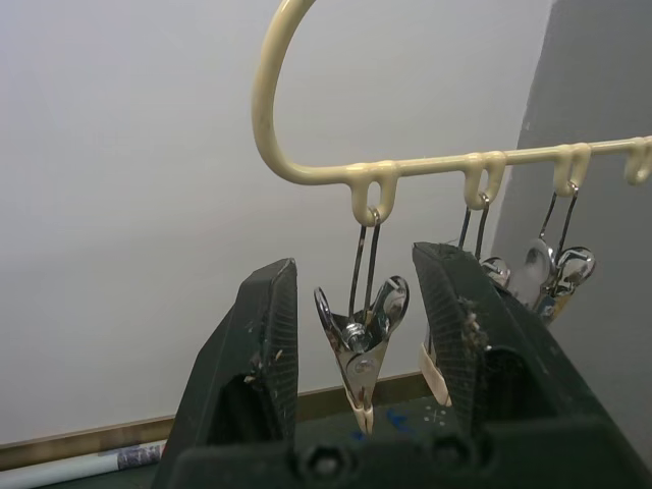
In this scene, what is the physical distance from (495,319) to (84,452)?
113.2 cm

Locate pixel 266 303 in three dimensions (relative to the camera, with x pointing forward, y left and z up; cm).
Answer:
(8.0, 1.2, -1.1)

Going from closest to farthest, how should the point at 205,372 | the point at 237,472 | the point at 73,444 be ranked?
1. the point at 237,472
2. the point at 205,372
3. the point at 73,444

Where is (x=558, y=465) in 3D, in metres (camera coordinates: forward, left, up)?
(0.047, -0.027, -0.026)

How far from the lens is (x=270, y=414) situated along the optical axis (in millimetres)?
68

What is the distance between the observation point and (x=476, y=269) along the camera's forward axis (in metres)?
0.082

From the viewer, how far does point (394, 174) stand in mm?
158

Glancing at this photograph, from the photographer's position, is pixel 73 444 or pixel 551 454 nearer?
pixel 551 454

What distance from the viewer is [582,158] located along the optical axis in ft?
0.601

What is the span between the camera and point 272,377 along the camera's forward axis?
6.9 centimetres

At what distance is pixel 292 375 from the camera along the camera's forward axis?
8.3 cm

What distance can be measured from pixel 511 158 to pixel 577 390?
0.120 meters

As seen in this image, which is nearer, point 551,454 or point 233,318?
point 551,454

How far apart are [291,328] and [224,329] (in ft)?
0.063

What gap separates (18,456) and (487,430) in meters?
1.161

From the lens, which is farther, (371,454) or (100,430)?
(100,430)

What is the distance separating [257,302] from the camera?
0.264 ft

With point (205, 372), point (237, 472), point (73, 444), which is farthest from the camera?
point (73, 444)

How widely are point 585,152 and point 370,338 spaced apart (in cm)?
13.2

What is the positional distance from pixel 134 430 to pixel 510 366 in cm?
107.3

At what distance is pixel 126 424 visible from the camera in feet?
3.039

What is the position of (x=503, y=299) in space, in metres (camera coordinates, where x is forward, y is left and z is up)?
(0.075, -0.032, -0.010)

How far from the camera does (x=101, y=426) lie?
0.921 meters
